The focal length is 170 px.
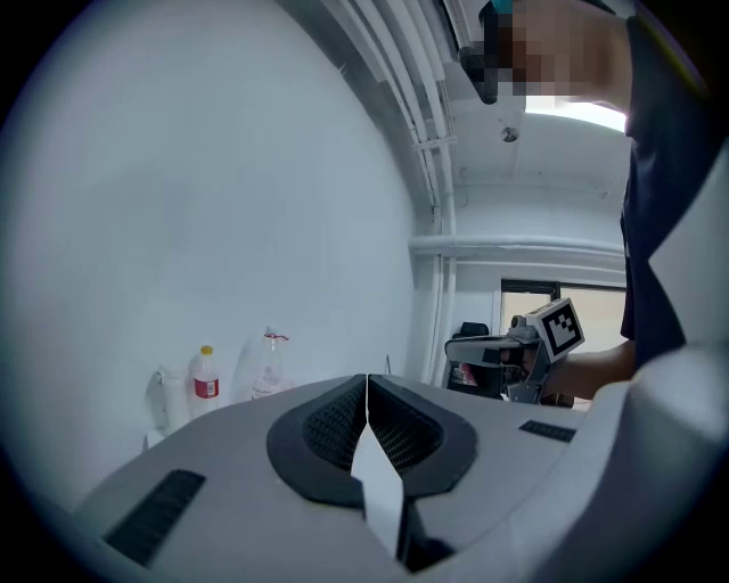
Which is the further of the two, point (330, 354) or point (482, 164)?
point (482, 164)

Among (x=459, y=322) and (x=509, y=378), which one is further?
(x=459, y=322)

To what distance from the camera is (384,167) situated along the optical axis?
130.6cm

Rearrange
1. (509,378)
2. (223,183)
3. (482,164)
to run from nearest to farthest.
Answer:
(509,378) → (223,183) → (482,164)

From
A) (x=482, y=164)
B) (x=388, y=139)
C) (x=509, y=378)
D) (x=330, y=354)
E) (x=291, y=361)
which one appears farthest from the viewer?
(x=482, y=164)

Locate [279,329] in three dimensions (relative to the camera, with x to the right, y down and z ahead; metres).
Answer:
(-0.308, 0.143, 0.570)

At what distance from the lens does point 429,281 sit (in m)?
2.253

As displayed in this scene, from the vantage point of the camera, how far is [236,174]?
0.376 meters

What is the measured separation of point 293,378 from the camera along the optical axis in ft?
2.032

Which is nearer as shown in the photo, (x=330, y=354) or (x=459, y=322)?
(x=330, y=354)

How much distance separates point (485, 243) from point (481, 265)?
477mm

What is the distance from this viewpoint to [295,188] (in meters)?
0.579

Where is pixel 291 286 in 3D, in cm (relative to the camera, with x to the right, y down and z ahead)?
(-27.8, -1.3, 60.8)

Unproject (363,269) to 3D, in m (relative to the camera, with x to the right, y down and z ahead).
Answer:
(-0.012, -0.132, 1.089)

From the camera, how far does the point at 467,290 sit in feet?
6.671

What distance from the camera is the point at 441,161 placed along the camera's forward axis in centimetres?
149.1

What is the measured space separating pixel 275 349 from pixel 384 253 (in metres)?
1.108

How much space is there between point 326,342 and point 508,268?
241.5cm

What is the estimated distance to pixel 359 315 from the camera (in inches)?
42.16

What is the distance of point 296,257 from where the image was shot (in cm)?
62.3

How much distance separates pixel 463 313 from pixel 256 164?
2352 mm

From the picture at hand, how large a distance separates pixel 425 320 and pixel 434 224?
4.223 ft

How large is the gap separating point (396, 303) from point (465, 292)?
1.032 metres
